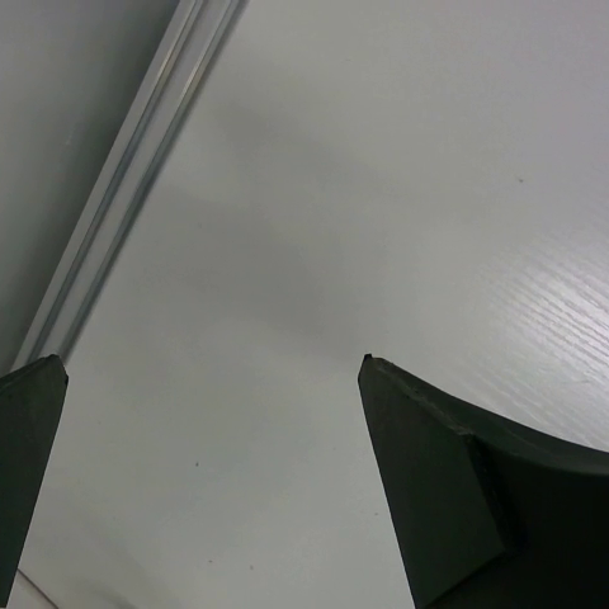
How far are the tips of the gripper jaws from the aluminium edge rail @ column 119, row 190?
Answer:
around 0.194 metres
